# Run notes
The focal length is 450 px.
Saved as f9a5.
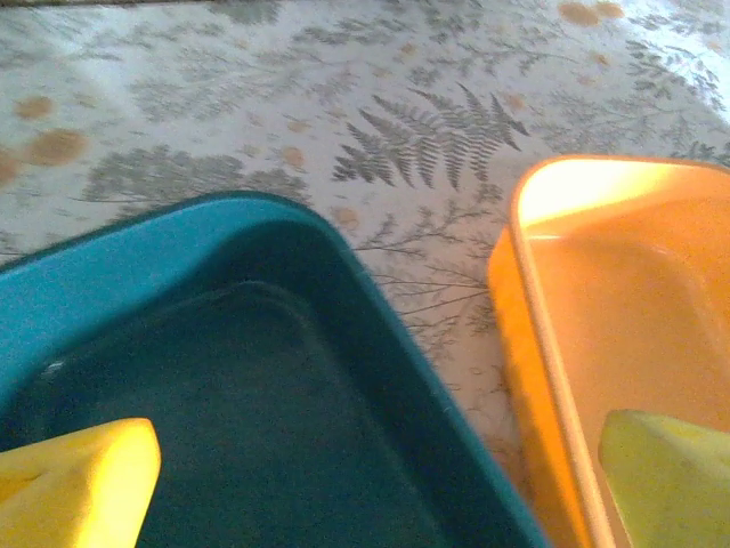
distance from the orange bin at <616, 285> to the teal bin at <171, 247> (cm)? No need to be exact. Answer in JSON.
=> {"value_cm": 25}
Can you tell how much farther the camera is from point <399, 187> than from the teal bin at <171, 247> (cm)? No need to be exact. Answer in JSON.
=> {"value_cm": 10}
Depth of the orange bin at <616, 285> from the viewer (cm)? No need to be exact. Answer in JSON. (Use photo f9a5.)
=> {"value_cm": 27}
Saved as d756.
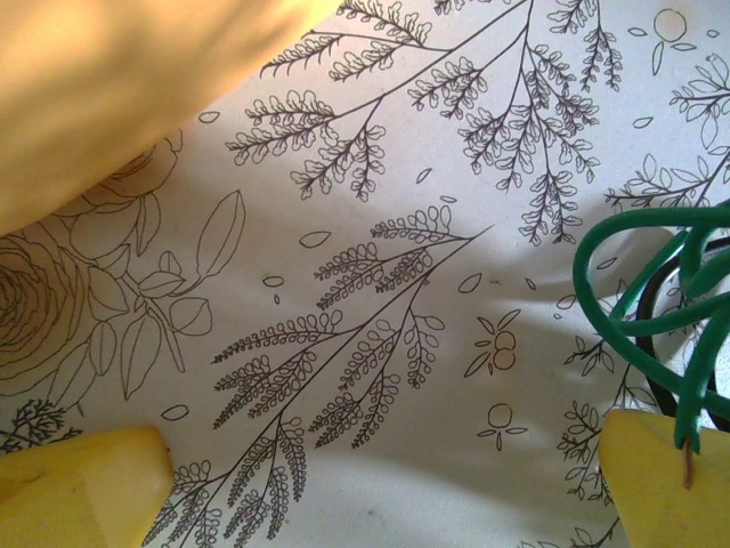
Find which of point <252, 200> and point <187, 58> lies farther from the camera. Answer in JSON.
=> {"value": "point <252, 200>"}
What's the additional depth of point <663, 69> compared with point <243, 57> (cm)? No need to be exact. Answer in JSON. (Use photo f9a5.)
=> {"value_cm": 7}
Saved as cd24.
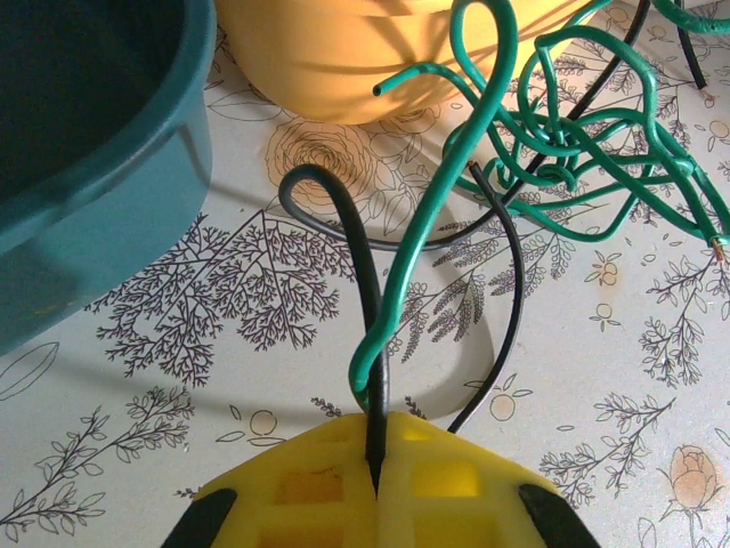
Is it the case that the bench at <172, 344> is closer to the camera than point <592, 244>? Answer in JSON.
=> {"value": true}
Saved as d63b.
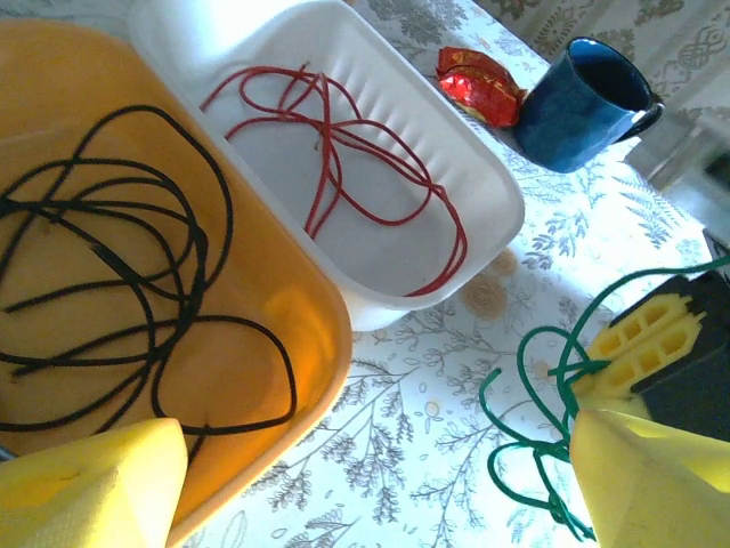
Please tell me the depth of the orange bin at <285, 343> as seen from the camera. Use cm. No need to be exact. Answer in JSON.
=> {"value_cm": 24}
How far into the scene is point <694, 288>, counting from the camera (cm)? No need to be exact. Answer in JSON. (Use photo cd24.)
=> {"value_cm": 16}
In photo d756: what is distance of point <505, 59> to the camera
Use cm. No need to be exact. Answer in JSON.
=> {"value_cm": 11}
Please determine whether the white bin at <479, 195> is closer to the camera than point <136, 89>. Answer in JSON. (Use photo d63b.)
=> {"value": false}
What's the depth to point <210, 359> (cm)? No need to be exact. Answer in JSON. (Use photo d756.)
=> {"value_cm": 10}
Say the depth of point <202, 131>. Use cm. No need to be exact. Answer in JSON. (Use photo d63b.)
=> {"value_cm": 22}
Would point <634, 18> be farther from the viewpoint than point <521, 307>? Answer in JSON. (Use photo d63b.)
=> {"value": true}
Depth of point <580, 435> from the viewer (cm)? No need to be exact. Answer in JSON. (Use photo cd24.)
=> {"value_cm": 14}
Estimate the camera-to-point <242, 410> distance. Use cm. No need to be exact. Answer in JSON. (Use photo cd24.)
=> {"value_cm": 13}
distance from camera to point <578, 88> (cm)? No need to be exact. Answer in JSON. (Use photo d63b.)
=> {"value_cm": 35}
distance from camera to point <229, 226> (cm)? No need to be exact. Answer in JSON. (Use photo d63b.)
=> {"value_cm": 22}
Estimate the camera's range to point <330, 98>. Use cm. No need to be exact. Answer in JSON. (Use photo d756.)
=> {"value_cm": 10}
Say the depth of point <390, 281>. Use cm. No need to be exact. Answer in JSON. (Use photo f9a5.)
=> {"value_cm": 25}
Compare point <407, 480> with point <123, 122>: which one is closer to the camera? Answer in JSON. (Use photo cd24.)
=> {"value": "point <407, 480>"}
